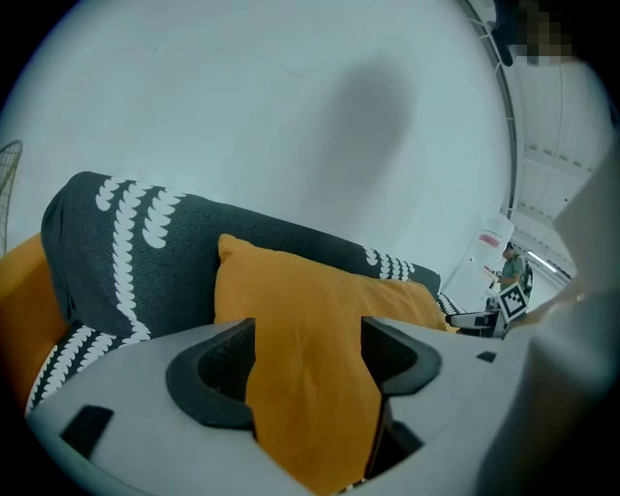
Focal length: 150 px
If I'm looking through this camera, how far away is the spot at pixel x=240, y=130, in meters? 0.201
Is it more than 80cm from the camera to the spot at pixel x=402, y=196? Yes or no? no
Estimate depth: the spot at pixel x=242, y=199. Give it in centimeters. 25.3
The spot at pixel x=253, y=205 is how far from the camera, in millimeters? 265
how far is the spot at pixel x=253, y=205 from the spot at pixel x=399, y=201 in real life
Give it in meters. 0.409
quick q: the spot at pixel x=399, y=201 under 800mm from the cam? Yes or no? yes
